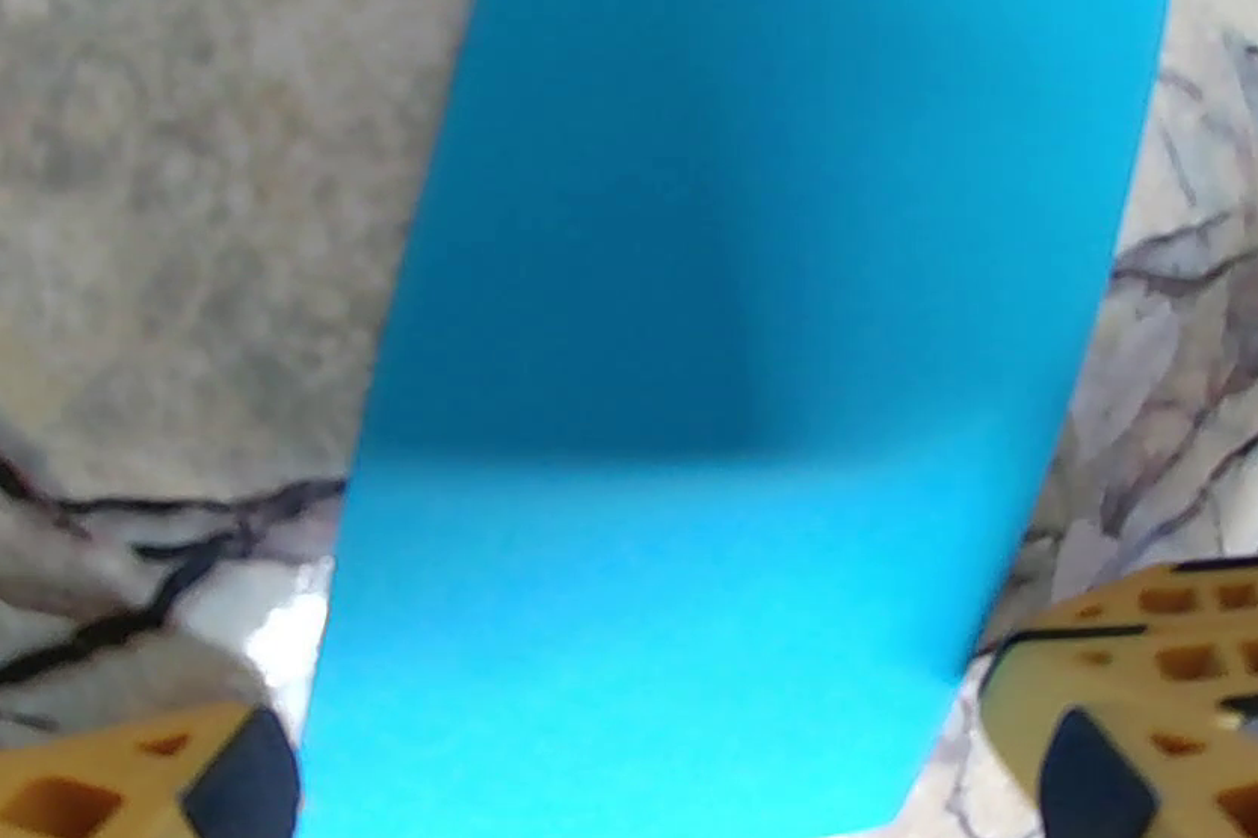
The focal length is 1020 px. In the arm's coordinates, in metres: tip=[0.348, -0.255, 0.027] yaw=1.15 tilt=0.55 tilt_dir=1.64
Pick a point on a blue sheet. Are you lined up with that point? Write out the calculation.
Blue sheet: at (757, 255)
Spot straight below the gripper: (542, 653)
Offset right in the picture ≈ 0.026 m
Offset up in the picture ≈ 0.043 m
Picture right, in the arm's axes = (cos(yaw), sin(yaw)) = (cos(1.15), sin(1.15)) = (0.408, 0.913)
Picture up, in the arm's axes = (-sin(yaw), cos(yaw)) = (-0.913, 0.408)
Move = offset right × picture right + offset up × picture up = 0.026 × (0.408, 0.913) + 0.043 × (-0.913, 0.408) = (-0.029, 0.041) m
Goal = tip + move = (0.348, -0.255) + (-0.029, 0.041) = (0.319, -0.214) m
Distance to move = √((-0.029)² + 0.041²) = 0.050 m
Lined up (within 0.02 m)? 0.050 ≥ 0.02, so no
